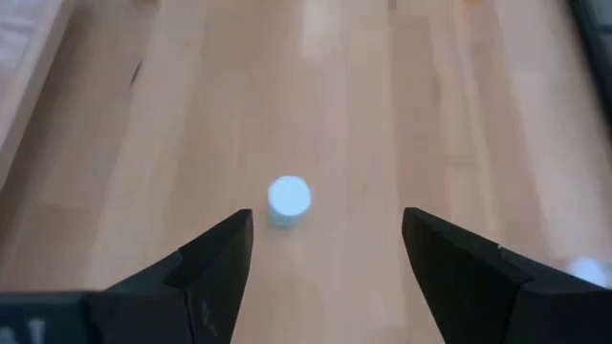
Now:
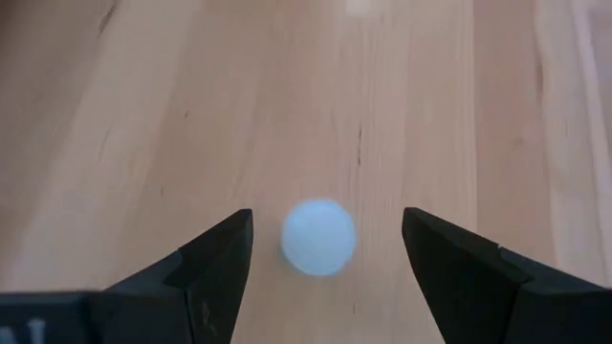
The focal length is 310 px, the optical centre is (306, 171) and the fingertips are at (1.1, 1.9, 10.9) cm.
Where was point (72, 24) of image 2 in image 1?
[111, 82]
